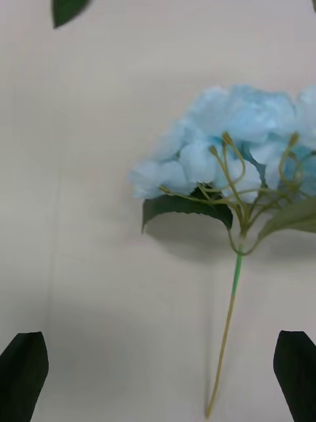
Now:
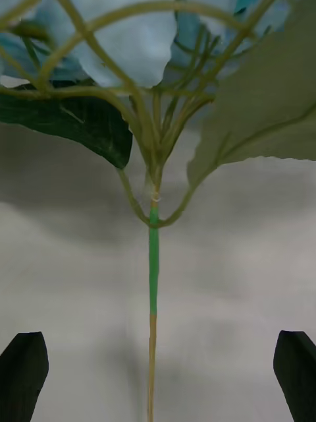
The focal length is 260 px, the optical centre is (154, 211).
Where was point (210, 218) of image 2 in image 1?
[269, 257]
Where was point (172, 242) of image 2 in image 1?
[246, 267]
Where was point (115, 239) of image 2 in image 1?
[215, 262]
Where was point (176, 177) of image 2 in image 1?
[252, 234]
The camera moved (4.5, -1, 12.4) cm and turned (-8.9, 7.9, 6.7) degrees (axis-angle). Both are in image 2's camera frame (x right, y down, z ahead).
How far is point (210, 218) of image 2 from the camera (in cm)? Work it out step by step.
In image 1: (269, 257)
Lens distortion: small
Corrected for the turn = (269, 257) rotated by (8.9, -7.9, -6.7) degrees = (229, 204)
Disparity in x = 229 - 210 = 19 px
Pixels from centre = 229 - 154 = 75 px
Depth = (focal length * move right - pixels from centre * move ahead) / disparity = (260 * 4.5 - 75 * 12.4) / 19 = (1170 - 930) / 19 = 240 / 19 = 12.6 cm
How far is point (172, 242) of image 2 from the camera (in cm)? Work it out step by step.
In image 1: (246, 267)
Lens distortion: small
Corrected for the turn = (246, 267) rotated by (8.9, -7.9, -6.7) degrees = (209, 216)
Disparity in x = 209 - 172 = 37 px
Pixels from centre = 209 - 154 = 55 px
Depth = (focal length * move right - pixels from centre * move ahead) / disparity = (260 * 4.5 - 55 * 12.4) / 37 = (1170 - 682) / 37 = 488 / 37 = 13.2 cm
